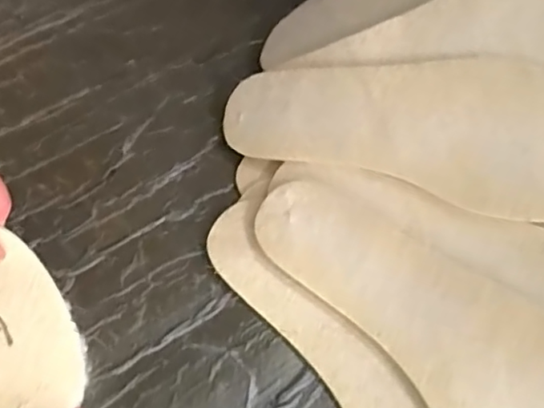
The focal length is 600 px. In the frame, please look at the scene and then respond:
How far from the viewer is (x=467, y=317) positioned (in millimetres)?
372

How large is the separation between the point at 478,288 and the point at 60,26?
0.388 metres

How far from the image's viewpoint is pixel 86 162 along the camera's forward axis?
0.438 metres

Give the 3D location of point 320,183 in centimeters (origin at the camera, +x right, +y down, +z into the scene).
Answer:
(3.3, -1.4, 41.7)

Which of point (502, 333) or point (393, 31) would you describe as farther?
point (393, 31)

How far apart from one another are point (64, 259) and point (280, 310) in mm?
151

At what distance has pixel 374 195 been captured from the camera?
0.408 meters

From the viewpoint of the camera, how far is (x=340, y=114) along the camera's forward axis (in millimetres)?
420

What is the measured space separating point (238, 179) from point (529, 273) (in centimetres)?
20.3

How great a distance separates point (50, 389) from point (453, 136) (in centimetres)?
29.1

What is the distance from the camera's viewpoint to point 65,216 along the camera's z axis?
16.29 inches

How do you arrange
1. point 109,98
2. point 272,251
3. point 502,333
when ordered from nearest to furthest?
point 502,333 → point 272,251 → point 109,98

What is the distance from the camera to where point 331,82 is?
1.390 feet

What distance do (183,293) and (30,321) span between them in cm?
10.1

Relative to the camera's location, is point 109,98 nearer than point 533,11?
No

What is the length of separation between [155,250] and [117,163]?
79 millimetres

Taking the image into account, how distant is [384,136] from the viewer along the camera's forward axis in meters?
0.410

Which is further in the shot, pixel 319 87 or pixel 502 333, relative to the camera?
pixel 319 87

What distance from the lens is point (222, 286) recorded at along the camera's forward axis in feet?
1.314

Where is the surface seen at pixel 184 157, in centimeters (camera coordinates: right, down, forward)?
(-6.7, -3.6, 45.7)

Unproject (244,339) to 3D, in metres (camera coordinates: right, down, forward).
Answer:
(-0.018, 0.088, 0.386)

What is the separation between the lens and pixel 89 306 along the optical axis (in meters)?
0.383

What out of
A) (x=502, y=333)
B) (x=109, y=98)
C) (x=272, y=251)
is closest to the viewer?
(x=502, y=333)
